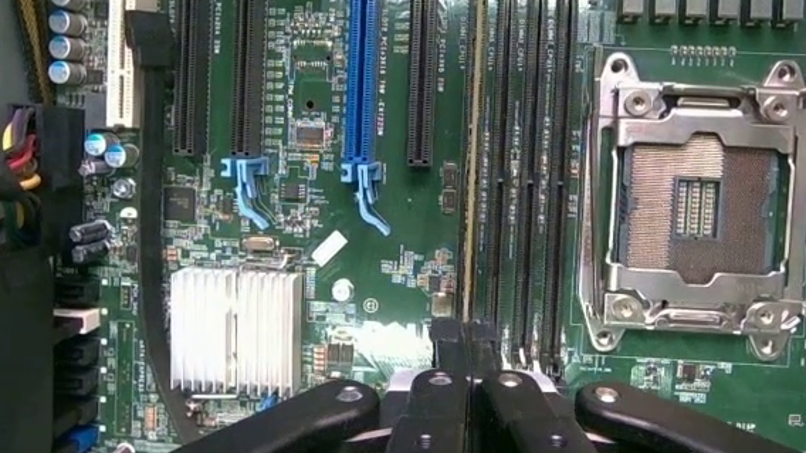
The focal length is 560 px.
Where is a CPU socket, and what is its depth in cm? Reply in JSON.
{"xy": [701, 169], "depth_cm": 18.7}
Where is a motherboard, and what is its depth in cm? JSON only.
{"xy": [498, 60], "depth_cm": 19.0}
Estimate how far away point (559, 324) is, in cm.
19.1
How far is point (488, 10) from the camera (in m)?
0.19
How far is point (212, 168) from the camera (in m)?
0.20
